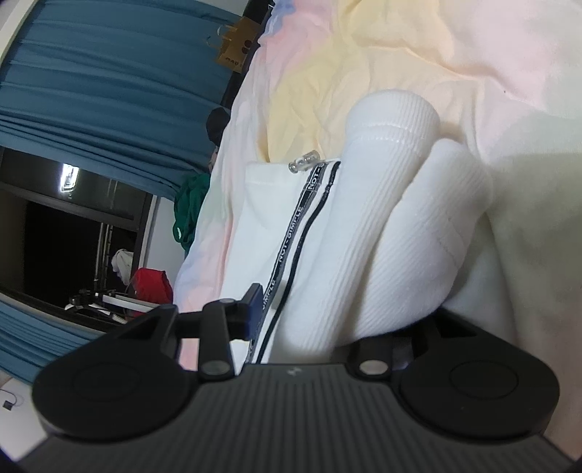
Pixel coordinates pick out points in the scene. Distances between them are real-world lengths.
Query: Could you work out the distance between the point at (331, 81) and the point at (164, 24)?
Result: approx. 200.0 centimeters
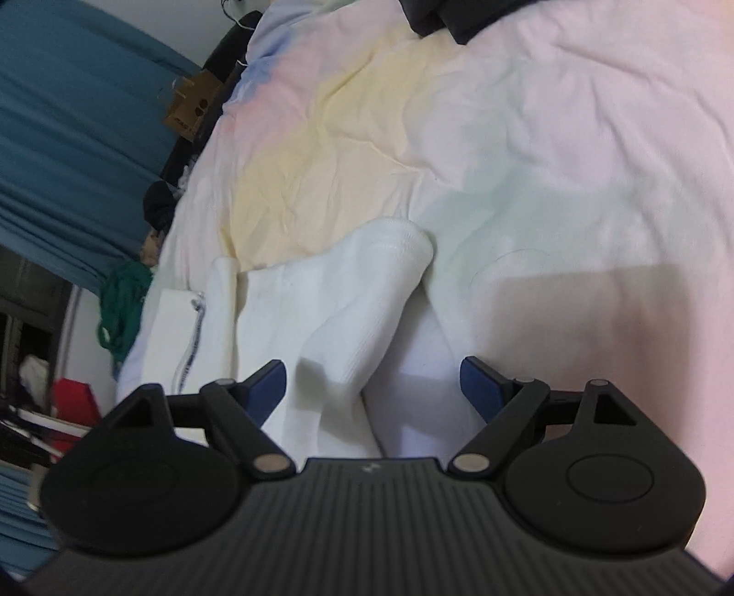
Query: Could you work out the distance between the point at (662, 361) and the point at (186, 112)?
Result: approx. 190.5 centimeters
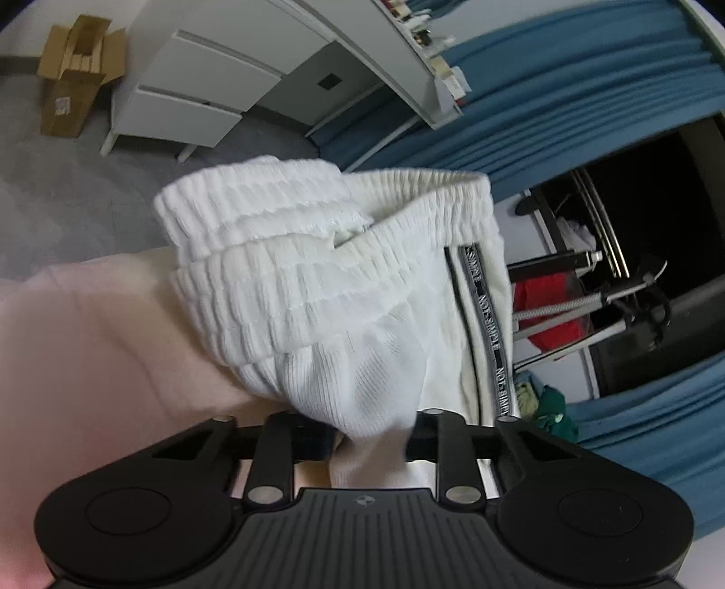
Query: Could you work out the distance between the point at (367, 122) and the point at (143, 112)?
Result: approx. 121.6 centimeters
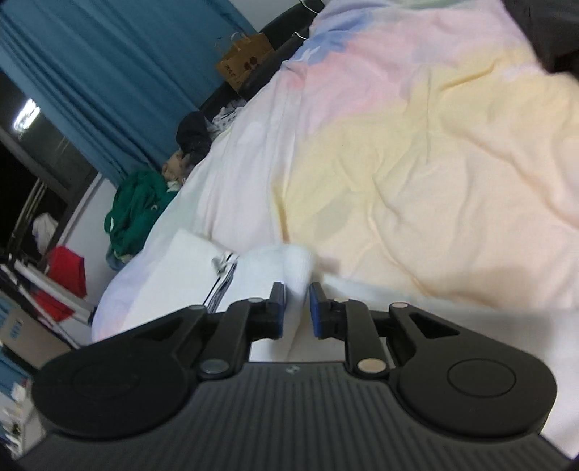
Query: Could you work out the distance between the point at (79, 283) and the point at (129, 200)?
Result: approx. 49.9 centimeters
